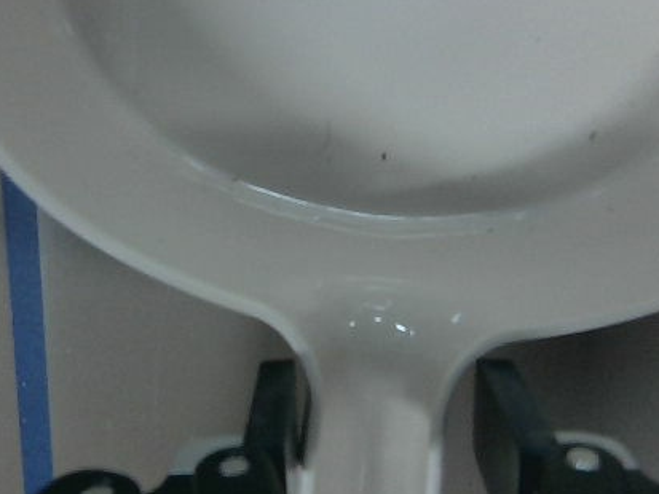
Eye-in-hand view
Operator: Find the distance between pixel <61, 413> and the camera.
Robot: 21.5 cm
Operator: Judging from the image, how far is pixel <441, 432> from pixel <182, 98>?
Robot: 9.9 cm
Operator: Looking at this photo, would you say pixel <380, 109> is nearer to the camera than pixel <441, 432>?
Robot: nope
